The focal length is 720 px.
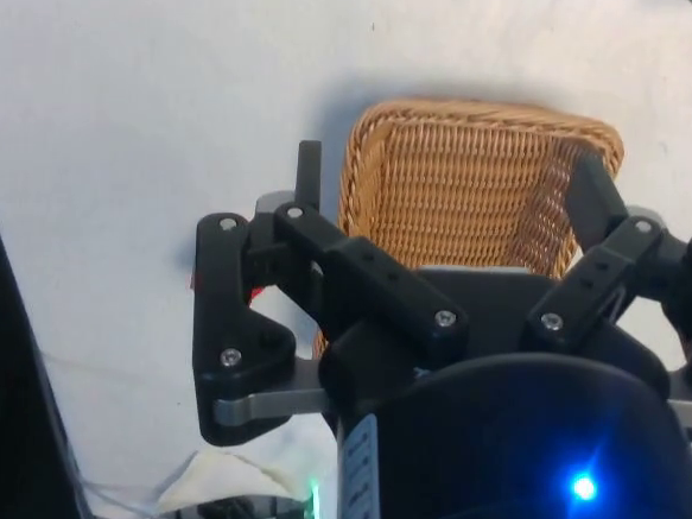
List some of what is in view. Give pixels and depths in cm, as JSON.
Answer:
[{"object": "basket", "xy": [488, 119], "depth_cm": 47.9}]

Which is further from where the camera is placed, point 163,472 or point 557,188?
point 163,472

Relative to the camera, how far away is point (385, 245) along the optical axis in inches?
24.15

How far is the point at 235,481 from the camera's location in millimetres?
853

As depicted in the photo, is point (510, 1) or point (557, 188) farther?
point (557, 188)

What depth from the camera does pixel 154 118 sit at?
538mm

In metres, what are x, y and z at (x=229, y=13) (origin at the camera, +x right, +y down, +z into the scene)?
(-0.078, -0.164, 0.489)

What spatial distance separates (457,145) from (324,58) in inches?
4.70

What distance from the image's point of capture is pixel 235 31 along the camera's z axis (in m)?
0.50

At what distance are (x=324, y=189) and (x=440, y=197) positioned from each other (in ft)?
0.31

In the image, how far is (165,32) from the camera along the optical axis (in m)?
0.49

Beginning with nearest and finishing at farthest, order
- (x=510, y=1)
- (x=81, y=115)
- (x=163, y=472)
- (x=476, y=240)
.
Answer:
(x=510, y=1) → (x=81, y=115) → (x=476, y=240) → (x=163, y=472)

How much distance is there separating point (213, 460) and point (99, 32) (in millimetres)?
511

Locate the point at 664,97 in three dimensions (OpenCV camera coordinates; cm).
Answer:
(24.1, -12.2, 54.9)

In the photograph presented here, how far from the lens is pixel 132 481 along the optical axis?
0.86 metres

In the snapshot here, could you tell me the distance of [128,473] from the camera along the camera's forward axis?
84.4cm

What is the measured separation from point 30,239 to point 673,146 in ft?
1.73

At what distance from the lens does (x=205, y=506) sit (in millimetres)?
904
